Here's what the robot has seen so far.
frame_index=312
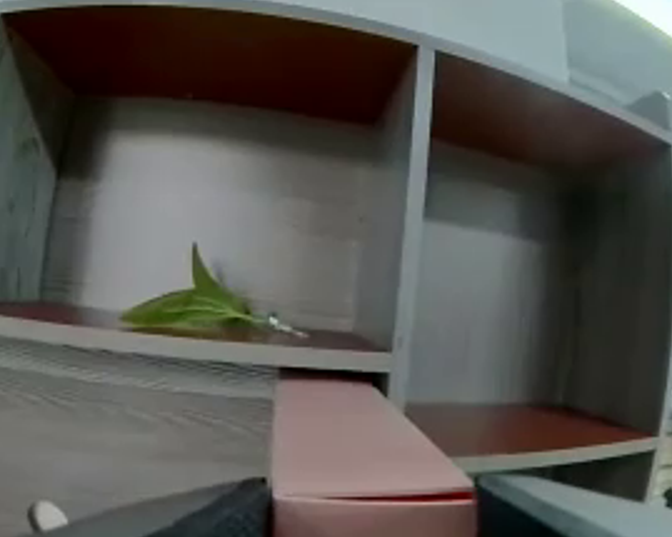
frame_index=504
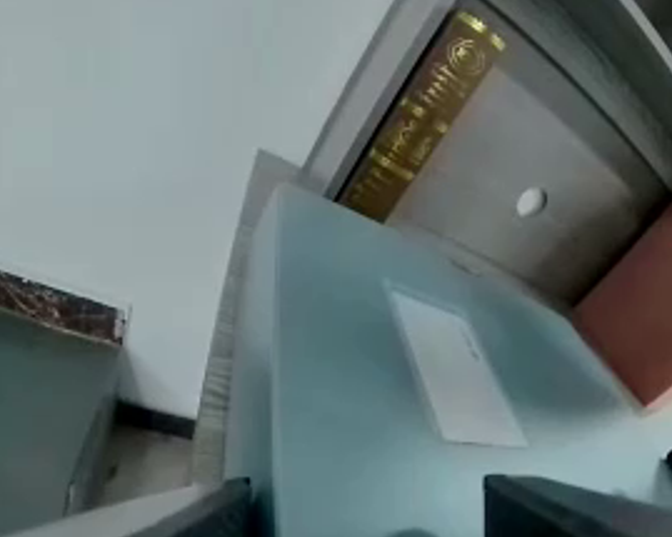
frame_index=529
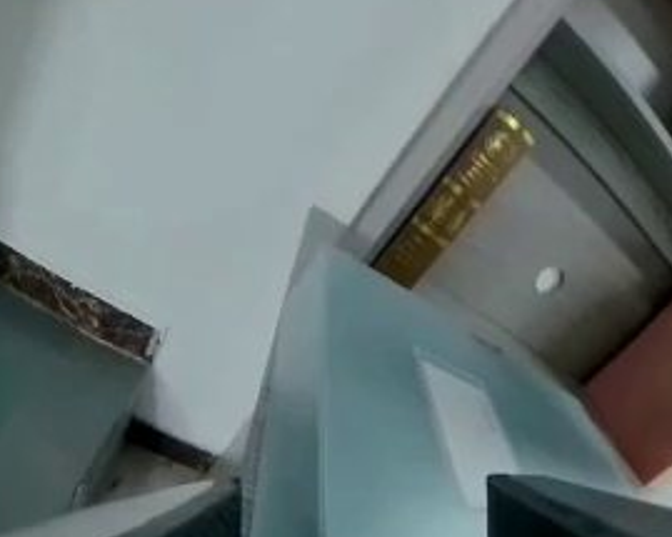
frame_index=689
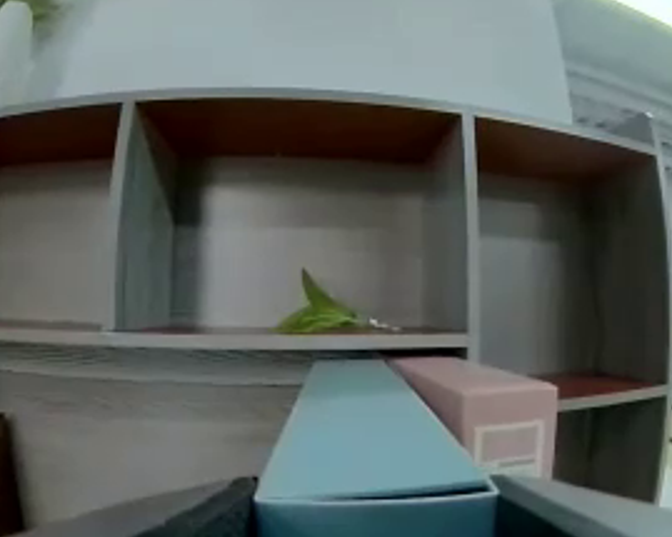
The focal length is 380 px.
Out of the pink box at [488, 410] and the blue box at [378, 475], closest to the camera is the blue box.
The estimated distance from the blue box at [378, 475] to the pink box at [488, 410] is 121 millimetres.
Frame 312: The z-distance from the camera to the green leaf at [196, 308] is 247 millimetres.
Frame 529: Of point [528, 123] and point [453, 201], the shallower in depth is point [453, 201].
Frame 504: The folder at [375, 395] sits 115 millimetres from the camera.
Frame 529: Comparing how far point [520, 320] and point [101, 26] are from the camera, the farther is point [520, 320].
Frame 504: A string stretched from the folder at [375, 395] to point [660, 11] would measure 616 millimetres.
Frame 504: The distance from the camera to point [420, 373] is 129 millimetres.
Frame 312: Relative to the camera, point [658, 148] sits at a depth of 274 millimetres.
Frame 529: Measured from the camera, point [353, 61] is 434 millimetres away.
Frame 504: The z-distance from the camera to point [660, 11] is 348 millimetres.
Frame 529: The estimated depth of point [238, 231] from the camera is 529 millimetres.
